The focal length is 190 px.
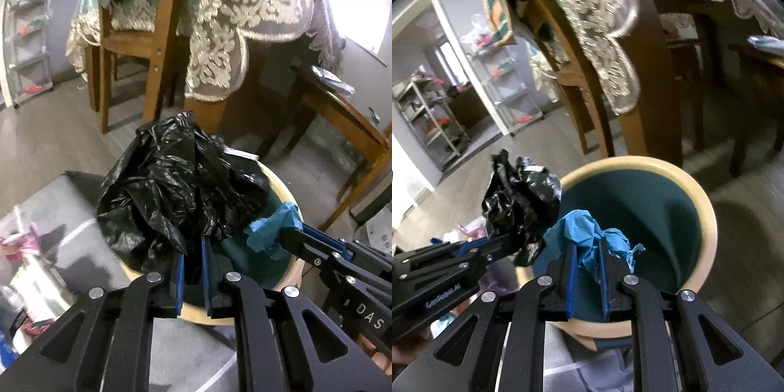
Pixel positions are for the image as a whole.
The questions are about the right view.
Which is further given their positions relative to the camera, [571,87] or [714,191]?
[571,87]

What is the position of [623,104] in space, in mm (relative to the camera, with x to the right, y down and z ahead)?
(61, -159, 290)

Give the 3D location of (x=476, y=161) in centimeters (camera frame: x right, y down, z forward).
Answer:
(-102.0, -32.0, 146.1)

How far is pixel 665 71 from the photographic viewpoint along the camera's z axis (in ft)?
0.76

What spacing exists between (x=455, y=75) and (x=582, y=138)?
156.80 inches

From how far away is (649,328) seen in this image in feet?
0.16

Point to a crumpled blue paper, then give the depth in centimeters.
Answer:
[588, 229], 11.9 centimeters

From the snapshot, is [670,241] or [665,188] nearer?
[665,188]

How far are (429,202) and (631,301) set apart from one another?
7.173ft

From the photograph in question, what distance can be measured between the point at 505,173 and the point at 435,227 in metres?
1.38

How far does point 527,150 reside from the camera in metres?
1.14

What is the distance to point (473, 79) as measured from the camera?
1.16m

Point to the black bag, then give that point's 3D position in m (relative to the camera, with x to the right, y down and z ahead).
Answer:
[522, 208], at (-0.052, 0.010, 0.141)

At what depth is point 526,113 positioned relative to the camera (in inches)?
60.15

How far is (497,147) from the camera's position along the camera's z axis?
4.775ft

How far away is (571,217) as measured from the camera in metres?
0.12

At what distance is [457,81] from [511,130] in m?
2.98

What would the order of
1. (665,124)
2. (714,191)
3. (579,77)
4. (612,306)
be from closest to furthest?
(612,306), (665,124), (579,77), (714,191)

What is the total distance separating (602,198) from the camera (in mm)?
342
